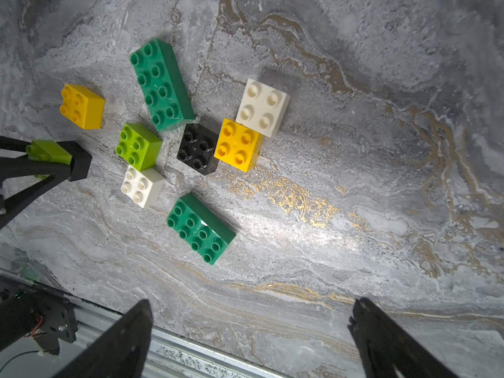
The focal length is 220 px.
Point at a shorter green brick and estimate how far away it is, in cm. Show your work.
Position in the image: (197, 226)
Endpoints: (174, 205), (224, 251)
Size in pixels = sqrt((224 - 174)**2 + (251 - 205)**2) = 68 px
Physical size ~ 6.2 cm
Distance from the camera = focal length * physical size / size in pixels = 220 * 6.2 / 68 = 20.1 cm
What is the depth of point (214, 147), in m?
0.185
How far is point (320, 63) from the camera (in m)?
0.161
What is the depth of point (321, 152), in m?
0.175
